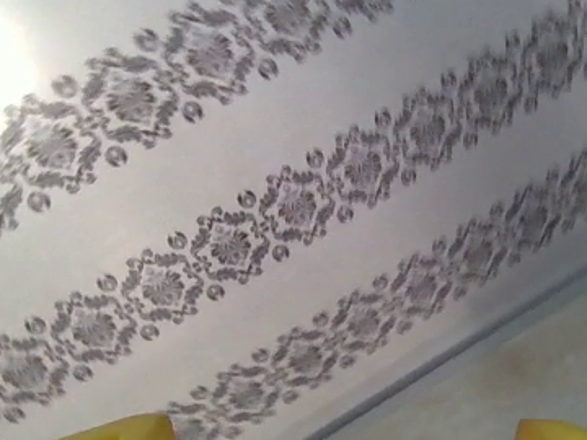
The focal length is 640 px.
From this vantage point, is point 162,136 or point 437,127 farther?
point 437,127

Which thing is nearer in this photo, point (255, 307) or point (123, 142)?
point (123, 142)

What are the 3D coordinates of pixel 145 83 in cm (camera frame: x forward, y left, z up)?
(42.7, 9.6, 8.9)

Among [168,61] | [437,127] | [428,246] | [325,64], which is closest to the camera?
[168,61]

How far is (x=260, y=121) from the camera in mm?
459

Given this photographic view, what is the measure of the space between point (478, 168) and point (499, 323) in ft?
0.514

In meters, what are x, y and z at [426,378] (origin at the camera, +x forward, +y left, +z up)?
(0.576, -0.121, -0.144)

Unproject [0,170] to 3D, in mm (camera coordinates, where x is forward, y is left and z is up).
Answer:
(427, 189, 32)

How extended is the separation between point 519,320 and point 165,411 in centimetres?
32.3

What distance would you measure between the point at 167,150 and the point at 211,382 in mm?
205

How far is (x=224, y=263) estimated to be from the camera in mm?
499

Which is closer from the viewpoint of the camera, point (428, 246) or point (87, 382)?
point (87, 382)

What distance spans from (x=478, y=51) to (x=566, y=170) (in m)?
0.149

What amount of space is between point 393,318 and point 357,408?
3.60 inches

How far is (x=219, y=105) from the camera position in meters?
0.446

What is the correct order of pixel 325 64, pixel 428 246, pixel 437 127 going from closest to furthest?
pixel 325 64 < pixel 437 127 < pixel 428 246

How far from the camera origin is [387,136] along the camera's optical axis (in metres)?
0.491

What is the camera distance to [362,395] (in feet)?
1.927

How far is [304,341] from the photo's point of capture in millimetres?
550

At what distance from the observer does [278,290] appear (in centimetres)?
52.2

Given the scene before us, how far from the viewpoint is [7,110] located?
0.412m

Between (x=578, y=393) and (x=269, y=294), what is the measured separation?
257 mm

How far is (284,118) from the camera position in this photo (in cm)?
46.3
